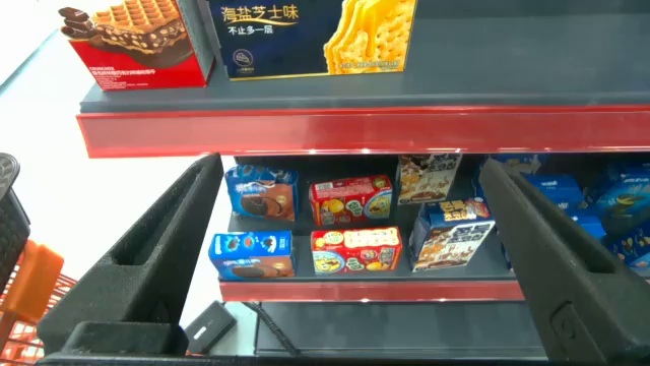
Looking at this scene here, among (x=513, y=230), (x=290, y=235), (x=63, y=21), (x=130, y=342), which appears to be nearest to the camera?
(x=130, y=342)

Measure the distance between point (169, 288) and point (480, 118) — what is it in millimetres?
265

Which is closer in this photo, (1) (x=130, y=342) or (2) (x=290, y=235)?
(1) (x=130, y=342)

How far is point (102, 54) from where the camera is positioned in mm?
260

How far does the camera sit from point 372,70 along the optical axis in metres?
0.292

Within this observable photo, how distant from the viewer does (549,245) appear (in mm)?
86

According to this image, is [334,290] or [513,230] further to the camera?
[334,290]

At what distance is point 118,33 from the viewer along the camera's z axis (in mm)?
246

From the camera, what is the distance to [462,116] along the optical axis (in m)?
0.274

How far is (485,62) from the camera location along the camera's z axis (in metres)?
0.313

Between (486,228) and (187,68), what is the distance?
1.529ft

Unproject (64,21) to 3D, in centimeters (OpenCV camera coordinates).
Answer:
(-18.7, -11.7, 23.8)

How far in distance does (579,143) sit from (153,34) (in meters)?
0.362

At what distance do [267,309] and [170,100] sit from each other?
31.79 inches

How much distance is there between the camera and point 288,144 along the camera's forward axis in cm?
28.7

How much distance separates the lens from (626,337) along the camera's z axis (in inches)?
2.56

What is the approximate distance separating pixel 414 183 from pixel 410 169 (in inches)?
1.70

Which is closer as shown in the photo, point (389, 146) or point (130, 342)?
point (130, 342)

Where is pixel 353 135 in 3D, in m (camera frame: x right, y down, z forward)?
(0.023, -0.042, 0.281)

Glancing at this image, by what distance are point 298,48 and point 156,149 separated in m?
0.148

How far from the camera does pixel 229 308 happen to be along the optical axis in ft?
3.290

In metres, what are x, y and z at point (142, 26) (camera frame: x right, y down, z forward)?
(-0.134, -0.116, 0.244)

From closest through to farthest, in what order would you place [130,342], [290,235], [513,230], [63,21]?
[130,342] → [513,230] → [63,21] → [290,235]
